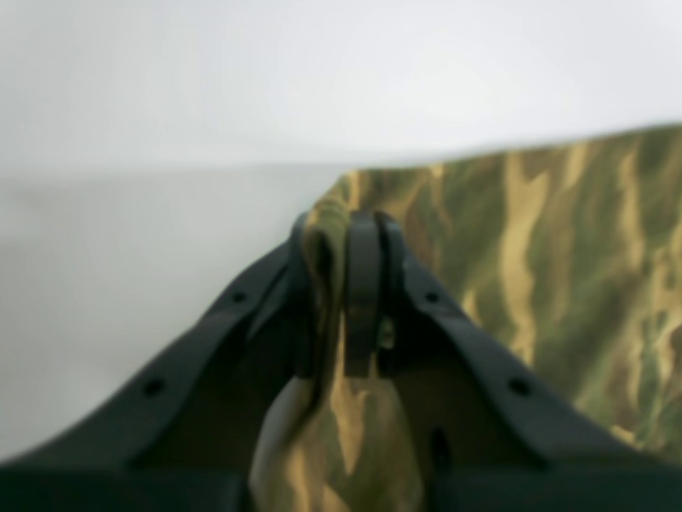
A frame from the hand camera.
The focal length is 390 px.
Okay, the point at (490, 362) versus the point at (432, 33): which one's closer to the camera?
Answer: point at (490, 362)
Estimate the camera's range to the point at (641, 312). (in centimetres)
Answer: 16.2
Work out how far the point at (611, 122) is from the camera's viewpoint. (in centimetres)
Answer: 15.5
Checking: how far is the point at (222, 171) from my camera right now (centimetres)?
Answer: 11.2
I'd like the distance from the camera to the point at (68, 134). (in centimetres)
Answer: 10.0
